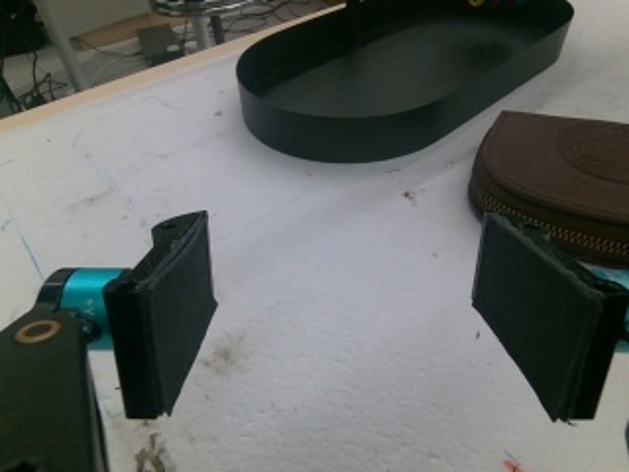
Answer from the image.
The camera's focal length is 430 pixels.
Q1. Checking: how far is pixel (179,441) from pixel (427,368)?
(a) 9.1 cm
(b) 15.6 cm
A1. (a) 9.1 cm

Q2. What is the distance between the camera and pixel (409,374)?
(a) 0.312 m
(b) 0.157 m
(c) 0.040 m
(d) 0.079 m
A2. (b) 0.157 m

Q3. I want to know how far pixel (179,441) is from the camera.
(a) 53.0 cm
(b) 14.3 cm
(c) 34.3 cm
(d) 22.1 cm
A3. (b) 14.3 cm

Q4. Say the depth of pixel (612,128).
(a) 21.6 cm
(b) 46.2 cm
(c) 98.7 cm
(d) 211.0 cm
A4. (a) 21.6 cm

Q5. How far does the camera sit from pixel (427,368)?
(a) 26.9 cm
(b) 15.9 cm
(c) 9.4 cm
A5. (b) 15.9 cm

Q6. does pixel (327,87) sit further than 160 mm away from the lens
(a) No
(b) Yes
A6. (b) Yes

